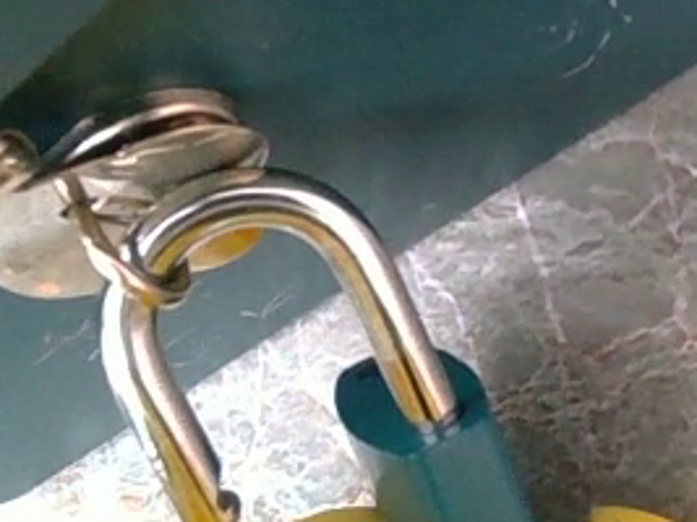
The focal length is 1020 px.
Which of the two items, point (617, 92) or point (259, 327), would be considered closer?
point (617, 92)

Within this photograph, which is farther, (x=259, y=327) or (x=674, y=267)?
(x=259, y=327)

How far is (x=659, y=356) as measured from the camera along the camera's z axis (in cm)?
9.3

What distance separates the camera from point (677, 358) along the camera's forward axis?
0.092 meters

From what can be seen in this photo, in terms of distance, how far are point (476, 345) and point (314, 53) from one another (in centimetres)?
4.4

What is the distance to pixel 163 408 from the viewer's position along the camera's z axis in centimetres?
8.0

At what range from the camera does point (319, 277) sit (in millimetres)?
110

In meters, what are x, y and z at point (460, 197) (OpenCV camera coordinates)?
(0.011, -0.006, 0.102)

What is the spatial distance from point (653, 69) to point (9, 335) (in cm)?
6.2

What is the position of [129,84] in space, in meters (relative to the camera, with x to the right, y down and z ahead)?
(-0.014, -0.011, 0.067)

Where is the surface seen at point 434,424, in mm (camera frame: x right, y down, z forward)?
(7, 12, 80)

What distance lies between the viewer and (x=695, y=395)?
0.091 meters

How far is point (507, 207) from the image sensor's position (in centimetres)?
10.3

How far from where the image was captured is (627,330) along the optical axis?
0.095 meters

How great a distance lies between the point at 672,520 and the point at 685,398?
0.012 m

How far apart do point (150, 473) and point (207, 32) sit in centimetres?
8.0

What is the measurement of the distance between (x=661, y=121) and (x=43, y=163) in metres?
0.056

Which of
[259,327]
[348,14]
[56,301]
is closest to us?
[348,14]

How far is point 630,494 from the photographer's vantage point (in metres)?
0.095

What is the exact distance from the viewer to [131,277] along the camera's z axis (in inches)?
2.92

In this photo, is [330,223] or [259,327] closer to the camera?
[330,223]

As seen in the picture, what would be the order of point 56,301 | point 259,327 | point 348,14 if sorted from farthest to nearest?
point 259,327 → point 56,301 → point 348,14

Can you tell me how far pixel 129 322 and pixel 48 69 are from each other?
21mm
